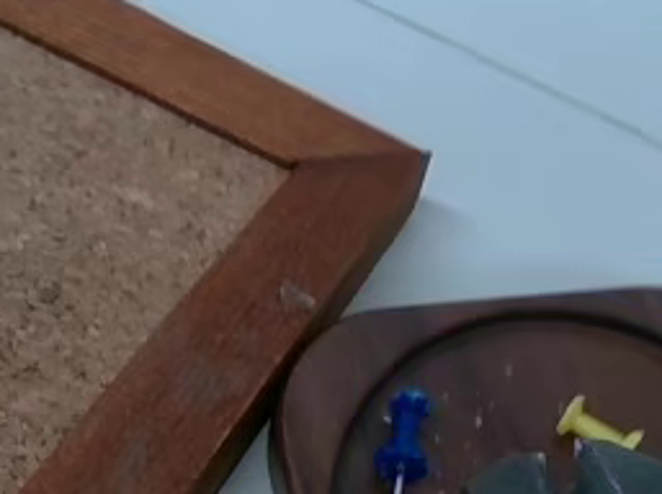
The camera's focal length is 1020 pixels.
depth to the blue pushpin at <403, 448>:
0.149 m
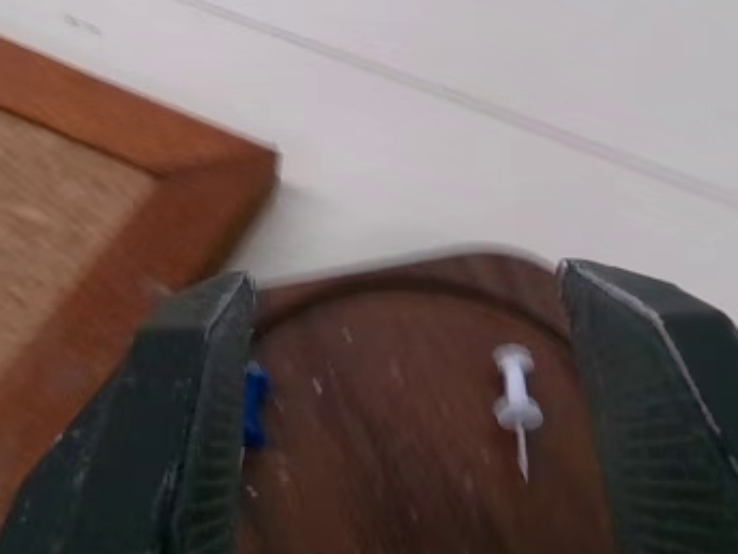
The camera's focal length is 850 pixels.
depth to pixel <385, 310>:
0.181 m
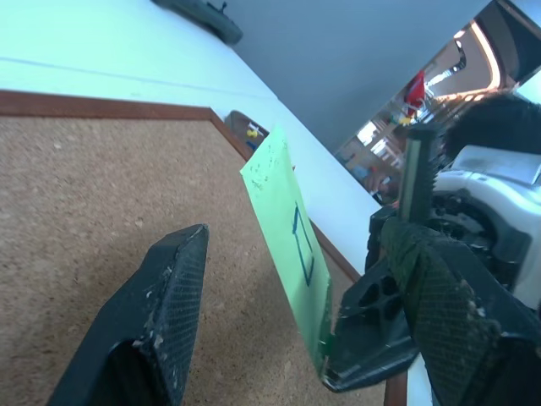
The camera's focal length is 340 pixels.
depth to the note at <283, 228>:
0.105 m
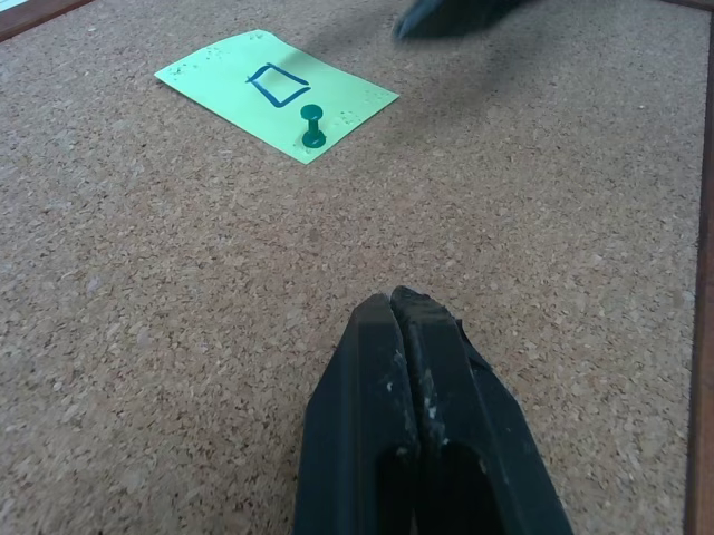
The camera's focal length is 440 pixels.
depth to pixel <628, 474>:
0.088 m
